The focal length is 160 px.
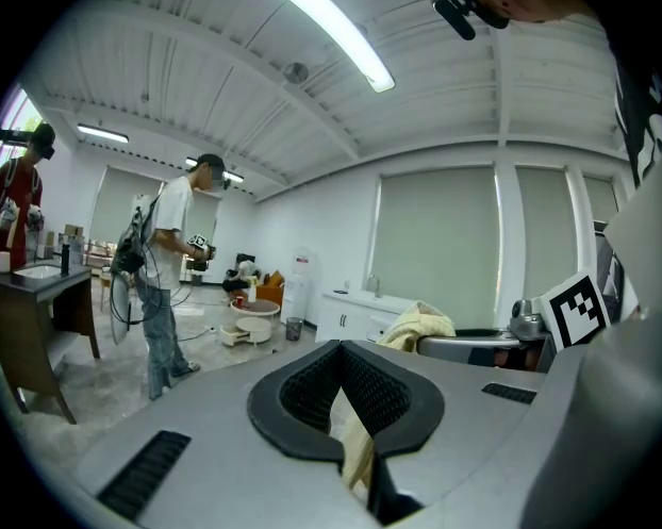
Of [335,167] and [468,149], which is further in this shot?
[335,167]

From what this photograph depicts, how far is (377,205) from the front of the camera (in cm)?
211.6

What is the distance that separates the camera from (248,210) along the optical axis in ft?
13.951

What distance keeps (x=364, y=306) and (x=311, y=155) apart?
8.099 ft

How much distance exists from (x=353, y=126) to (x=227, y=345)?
118.12 inches

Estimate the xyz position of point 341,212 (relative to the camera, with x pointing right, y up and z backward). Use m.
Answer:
(0.155, 0.811, -2.419)

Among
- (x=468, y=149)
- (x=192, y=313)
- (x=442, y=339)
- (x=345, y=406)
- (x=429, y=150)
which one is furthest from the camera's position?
(x=192, y=313)

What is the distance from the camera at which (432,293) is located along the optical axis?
62.71 inches

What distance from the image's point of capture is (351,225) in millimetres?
2271

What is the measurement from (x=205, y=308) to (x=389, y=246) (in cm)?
304.5

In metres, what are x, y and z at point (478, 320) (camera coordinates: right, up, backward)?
(1.510, -0.590, -1.250)

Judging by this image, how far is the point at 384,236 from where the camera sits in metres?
2.030

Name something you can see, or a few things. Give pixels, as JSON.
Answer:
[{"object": "pale yellow strip", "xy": [356, 447]}]

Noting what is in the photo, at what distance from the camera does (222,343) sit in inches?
59.56

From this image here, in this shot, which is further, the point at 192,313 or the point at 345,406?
the point at 192,313

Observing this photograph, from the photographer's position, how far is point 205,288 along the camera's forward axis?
3.376 m

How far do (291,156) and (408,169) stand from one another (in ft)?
6.325

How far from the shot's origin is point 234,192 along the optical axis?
3914 millimetres
